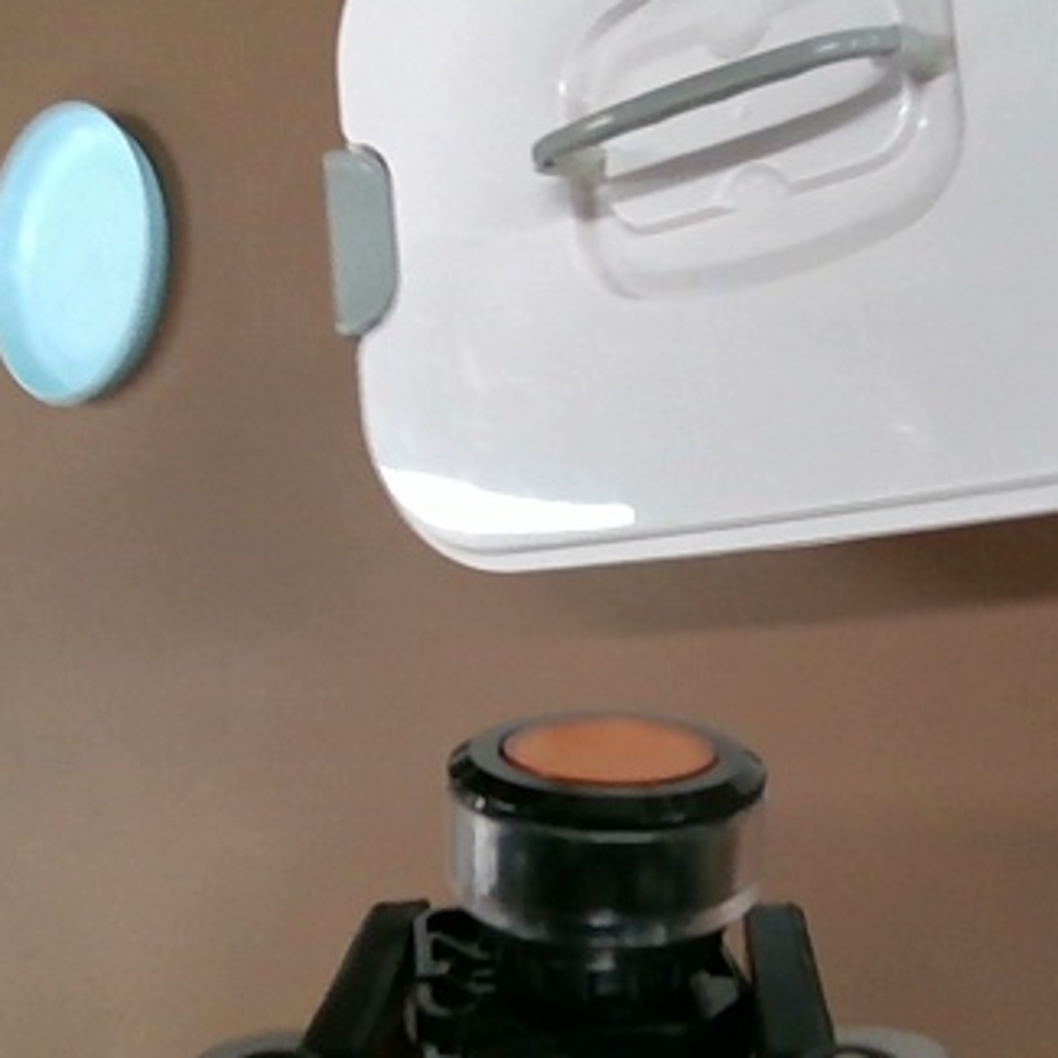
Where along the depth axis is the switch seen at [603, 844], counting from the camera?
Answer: 128 mm
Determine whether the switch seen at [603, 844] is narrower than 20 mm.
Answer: no
